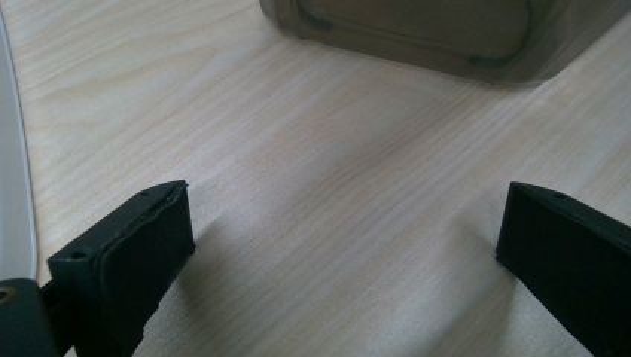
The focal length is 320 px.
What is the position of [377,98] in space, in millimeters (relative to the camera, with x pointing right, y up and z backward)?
(24, 31, -127)

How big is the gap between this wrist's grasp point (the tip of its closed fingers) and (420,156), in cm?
3.2

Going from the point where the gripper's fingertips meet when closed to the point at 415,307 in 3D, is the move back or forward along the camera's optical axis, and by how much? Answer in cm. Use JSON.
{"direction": "back", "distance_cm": 1.9}

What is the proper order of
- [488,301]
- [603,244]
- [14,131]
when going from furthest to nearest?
[14,131], [488,301], [603,244]

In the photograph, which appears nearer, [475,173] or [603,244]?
[603,244]

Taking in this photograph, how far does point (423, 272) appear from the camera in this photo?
0.325ft

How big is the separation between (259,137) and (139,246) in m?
0.063

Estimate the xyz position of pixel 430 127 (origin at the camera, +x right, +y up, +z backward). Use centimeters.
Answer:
(4.3, 1.9, -12.2)

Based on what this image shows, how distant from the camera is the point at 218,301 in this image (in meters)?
0.095

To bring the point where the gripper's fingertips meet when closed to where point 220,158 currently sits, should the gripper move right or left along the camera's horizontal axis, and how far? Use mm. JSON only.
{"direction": "left", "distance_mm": 43}

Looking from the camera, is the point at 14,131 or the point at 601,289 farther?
the point at 14,131

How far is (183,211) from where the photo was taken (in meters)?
0.081

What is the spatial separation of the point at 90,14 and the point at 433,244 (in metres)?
0.176

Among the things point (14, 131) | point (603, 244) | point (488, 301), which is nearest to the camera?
point (603, 244)

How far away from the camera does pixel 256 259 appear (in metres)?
0.100

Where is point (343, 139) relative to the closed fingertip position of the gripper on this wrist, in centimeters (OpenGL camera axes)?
(0.0, 2.2, -0.5)

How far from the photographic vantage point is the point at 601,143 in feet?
0.392

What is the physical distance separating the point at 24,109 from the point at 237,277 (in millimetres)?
108

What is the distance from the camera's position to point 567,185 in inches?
4.43

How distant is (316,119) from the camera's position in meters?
0.122

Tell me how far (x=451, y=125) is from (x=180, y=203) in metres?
0.098

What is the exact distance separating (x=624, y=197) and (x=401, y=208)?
7.8cm

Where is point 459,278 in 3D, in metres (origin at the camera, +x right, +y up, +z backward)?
(0.044, -0.031, -0.099)

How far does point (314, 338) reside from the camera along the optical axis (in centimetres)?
9.1

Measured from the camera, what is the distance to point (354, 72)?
0.132 meters

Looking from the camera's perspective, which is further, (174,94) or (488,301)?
(174,94)

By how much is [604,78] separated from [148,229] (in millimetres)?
176
